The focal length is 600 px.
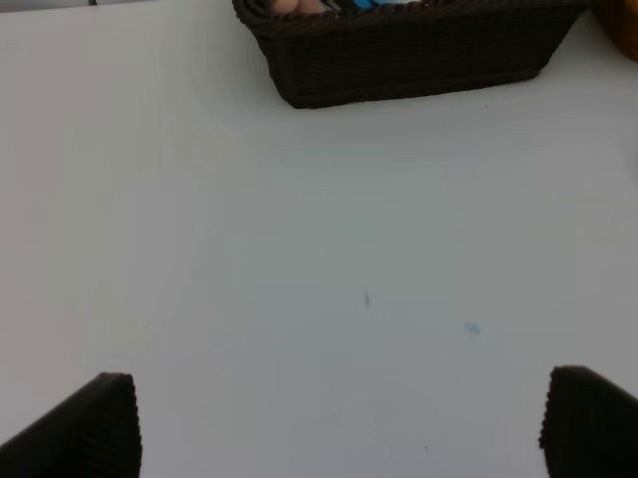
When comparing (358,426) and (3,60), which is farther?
(3,60)

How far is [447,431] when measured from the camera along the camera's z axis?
1.111 feet

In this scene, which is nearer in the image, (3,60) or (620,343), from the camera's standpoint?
(620,343)

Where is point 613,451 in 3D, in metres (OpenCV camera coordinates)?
(0.043, 0.031, 0.090)

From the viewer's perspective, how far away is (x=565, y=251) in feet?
1.338

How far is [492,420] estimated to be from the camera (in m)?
0.342

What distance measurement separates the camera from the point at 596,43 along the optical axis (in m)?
0.537

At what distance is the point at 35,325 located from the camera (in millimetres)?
379

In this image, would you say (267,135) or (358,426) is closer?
(358,426)

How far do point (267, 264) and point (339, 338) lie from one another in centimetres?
7.2

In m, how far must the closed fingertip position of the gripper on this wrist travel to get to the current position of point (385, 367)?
0.243

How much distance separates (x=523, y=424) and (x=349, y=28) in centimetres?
26.0

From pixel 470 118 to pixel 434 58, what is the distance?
0.066 m

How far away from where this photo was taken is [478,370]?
35.9 cm

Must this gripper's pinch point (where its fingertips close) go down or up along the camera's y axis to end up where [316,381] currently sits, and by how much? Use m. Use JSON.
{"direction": "down", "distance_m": 0.052}

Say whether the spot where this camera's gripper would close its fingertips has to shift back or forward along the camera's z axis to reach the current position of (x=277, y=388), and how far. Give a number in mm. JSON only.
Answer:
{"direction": "forward", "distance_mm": 230}

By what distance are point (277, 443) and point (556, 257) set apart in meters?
0.218

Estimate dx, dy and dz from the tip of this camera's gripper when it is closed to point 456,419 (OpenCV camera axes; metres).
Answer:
(0.071, 0.070, 0.219)

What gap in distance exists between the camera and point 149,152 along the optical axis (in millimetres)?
461

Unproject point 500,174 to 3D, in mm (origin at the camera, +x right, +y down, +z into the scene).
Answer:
(130, -50, 447)

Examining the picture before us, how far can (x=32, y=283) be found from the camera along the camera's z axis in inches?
15.59

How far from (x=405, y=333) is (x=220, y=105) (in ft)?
0.801

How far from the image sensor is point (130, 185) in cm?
44.3

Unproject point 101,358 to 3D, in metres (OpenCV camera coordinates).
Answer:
(-0.134, 0.070, 0.365)

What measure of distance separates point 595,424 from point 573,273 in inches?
12.78
